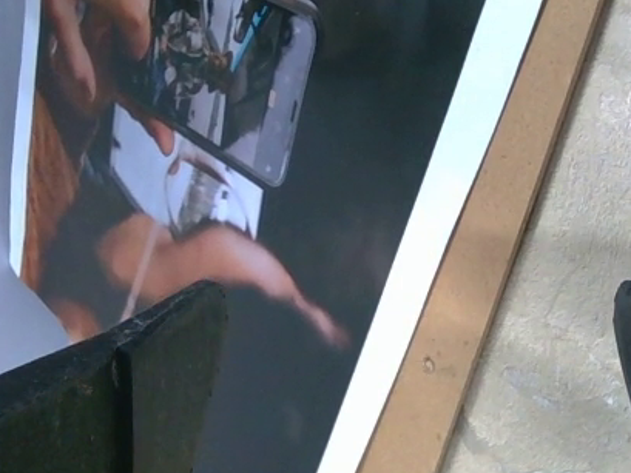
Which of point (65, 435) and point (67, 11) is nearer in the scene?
point (65, 435)

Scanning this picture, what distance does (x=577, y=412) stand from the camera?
168 millimetres

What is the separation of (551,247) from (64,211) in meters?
0.304

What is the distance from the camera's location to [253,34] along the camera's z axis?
0.241 meters

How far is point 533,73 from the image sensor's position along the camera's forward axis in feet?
0.520

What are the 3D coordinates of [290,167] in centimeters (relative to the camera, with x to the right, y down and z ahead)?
(-0.7, -2.4, 23.7)

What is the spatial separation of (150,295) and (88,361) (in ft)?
0.783

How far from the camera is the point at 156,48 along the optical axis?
295 mm

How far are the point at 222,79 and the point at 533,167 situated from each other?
0.139 meters

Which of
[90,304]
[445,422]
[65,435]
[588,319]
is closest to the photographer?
[65,435]

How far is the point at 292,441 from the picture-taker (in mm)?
266

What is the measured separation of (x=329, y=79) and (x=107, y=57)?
0.507ft

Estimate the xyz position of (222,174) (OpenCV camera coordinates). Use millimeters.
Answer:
(-35, -24, 271)

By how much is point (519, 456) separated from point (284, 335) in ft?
0.338

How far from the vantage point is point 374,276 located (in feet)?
0.705

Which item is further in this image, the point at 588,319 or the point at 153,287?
the point at 153,287

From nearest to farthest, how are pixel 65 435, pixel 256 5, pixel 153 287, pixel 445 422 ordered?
pixel 65 435 < pixel 445 422 < pixel 256 5 < pixel 153 287

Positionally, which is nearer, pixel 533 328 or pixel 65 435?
pixel 65 435

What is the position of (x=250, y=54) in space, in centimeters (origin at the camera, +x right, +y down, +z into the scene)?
(-2.2, -6.5, 24.5)

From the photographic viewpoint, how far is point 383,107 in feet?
0.654

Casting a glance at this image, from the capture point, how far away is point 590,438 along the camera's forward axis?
16.6 cm

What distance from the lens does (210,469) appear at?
0.321 metres

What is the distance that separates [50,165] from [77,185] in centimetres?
3.2
